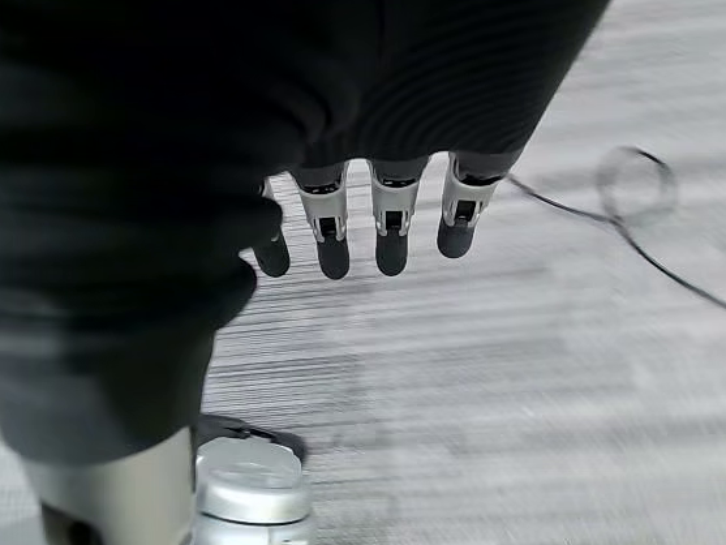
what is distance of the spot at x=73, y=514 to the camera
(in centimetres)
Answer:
6.3 centimetres
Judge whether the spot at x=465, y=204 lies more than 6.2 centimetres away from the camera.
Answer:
Yes
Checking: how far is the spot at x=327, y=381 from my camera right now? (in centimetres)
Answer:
60.1 centimetres
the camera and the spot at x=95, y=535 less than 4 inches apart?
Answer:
Yes
